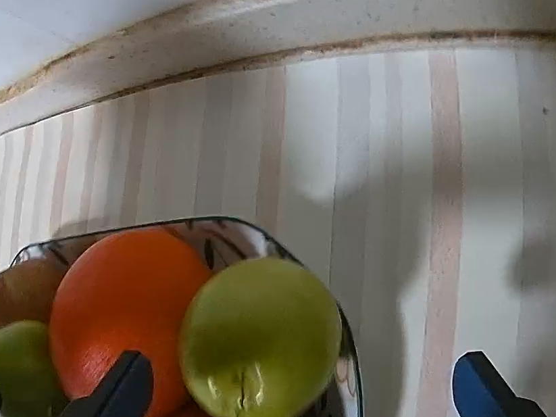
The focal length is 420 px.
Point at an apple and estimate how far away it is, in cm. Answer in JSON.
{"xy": [261, 333], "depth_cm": 11.2}
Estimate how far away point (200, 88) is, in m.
0.223
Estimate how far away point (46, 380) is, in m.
0.152
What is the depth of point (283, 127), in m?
0.201
